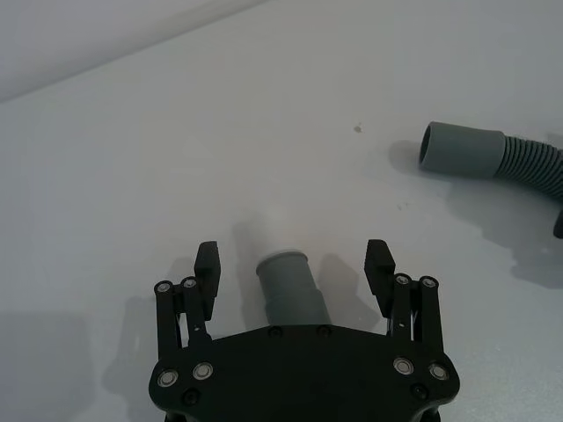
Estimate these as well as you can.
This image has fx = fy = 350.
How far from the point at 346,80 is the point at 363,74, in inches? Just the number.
0.7
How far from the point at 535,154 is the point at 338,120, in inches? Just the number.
4.7
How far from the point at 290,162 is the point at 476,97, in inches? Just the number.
6.5
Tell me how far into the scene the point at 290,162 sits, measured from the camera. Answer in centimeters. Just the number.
21.9
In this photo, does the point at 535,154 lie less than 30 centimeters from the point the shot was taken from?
yep
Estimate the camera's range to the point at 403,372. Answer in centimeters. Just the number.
9.8
